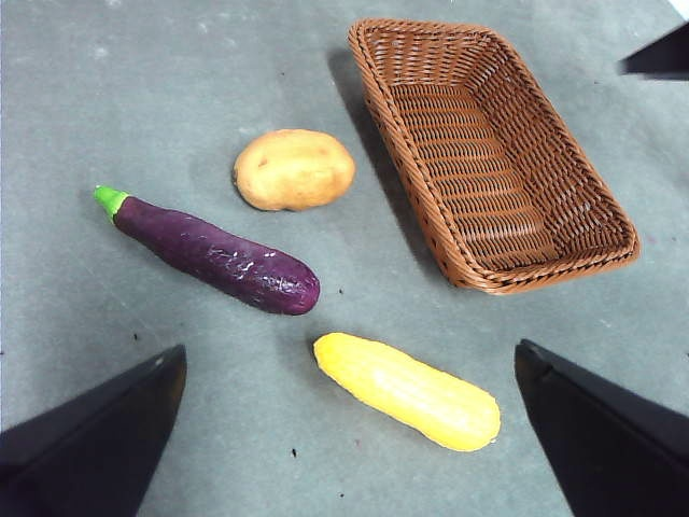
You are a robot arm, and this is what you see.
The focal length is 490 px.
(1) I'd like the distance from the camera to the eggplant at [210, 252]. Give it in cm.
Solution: It's about 32.3 centimetres away.
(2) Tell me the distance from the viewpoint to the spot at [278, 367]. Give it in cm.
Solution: 33.7 centimetres, roughly.
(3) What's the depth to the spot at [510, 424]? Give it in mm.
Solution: Roughly 371 millimetres.
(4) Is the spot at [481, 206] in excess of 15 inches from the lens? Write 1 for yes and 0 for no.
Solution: 1
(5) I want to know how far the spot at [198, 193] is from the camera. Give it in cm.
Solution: 38.9 centimetres.
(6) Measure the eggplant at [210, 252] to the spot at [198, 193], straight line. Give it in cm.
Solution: Approximately 8.6 centimetres.
